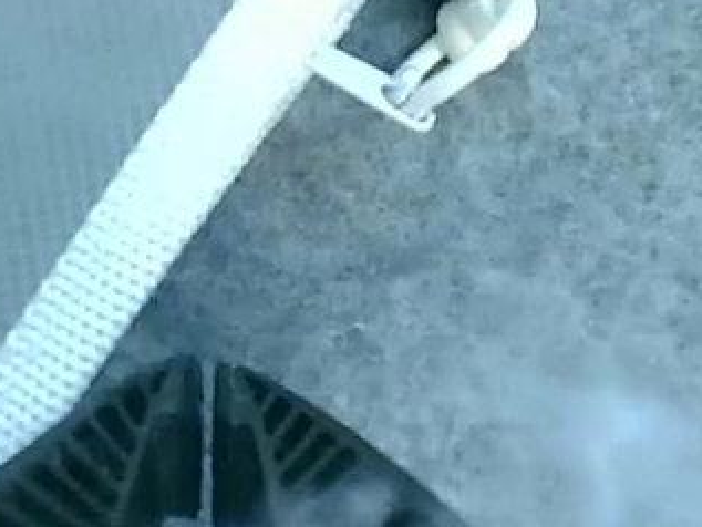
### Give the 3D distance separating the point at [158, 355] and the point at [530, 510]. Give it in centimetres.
5.5 cm.

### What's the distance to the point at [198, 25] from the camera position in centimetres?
14.3 cm.

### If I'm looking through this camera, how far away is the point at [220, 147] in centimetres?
13.1 cm.

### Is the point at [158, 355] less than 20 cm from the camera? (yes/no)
Yes.

